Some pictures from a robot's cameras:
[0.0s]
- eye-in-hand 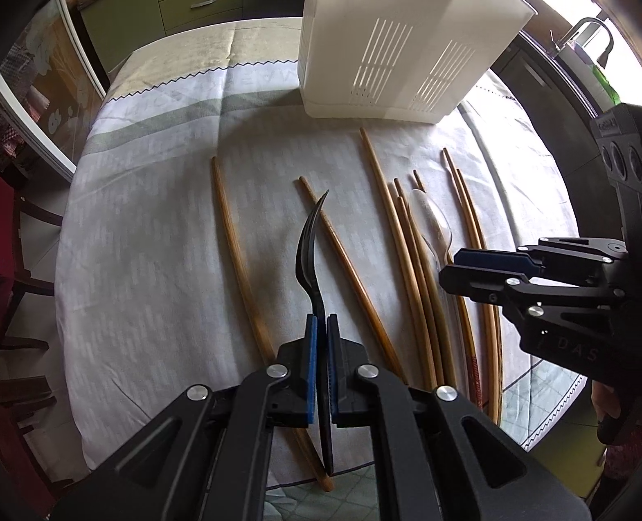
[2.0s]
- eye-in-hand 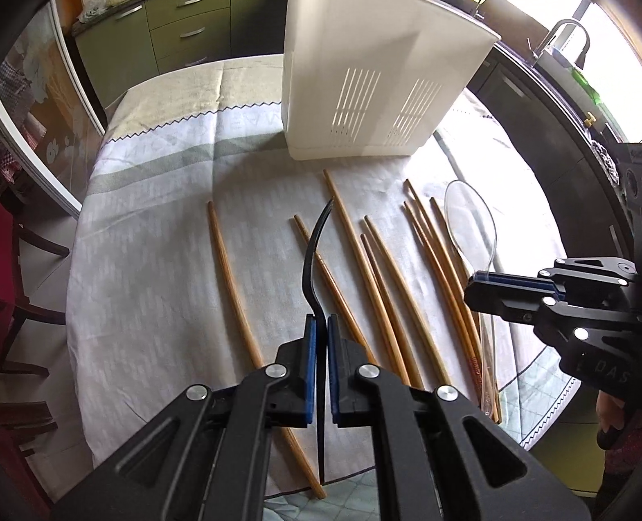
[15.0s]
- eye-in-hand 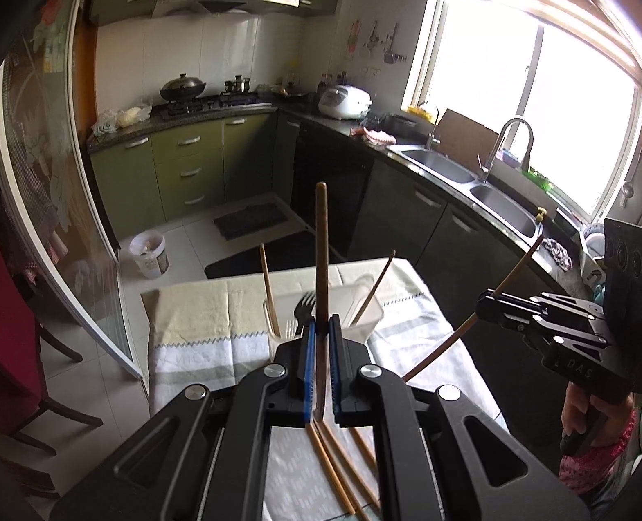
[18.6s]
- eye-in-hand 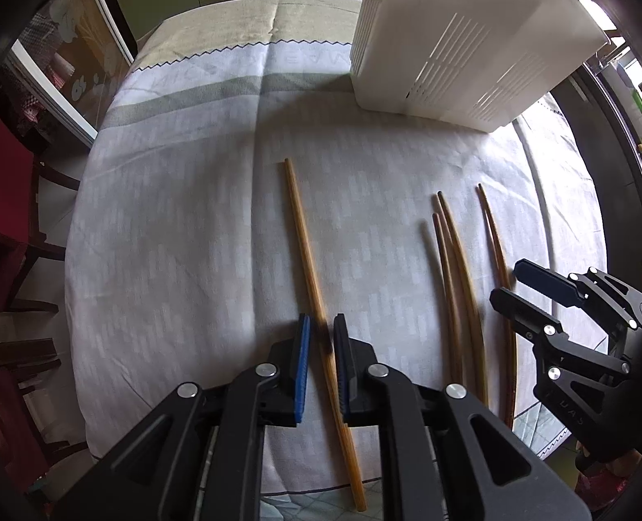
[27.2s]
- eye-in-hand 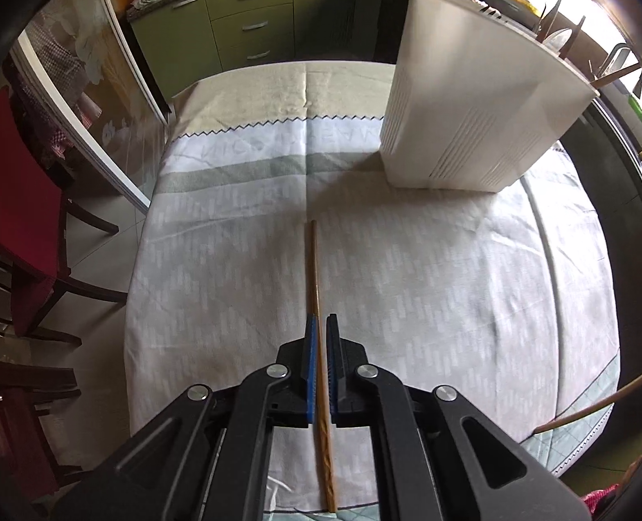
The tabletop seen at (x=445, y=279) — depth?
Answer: About 176 mm
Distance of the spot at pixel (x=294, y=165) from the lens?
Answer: About 205 mm
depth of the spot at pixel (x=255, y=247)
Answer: About 181 mm
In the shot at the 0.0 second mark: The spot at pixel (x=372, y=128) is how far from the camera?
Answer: About 182 mm
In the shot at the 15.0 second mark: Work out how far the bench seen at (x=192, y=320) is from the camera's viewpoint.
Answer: About 418 mm
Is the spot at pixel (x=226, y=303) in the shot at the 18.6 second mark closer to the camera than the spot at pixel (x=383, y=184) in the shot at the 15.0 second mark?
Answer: Yes
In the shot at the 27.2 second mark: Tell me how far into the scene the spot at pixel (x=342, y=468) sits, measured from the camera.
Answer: About 132 mm
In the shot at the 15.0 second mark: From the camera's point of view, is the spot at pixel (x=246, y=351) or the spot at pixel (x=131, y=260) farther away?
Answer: The spot at pixel (x=131, y=260)
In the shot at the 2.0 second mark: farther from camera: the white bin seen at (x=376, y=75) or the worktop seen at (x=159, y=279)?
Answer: The worktop
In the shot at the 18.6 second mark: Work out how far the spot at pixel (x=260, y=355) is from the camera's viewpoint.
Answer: About 124 mm
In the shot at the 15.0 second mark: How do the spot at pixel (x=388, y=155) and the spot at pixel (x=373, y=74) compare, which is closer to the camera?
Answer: The spot at pixel (x=388, y=155)
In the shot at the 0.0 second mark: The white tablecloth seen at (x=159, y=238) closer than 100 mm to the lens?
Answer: No
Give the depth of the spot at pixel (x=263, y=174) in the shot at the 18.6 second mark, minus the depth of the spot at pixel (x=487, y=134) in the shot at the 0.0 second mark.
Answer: -74 mm
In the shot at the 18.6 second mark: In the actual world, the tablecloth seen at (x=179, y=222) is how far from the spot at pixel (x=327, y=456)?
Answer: About 165 mm
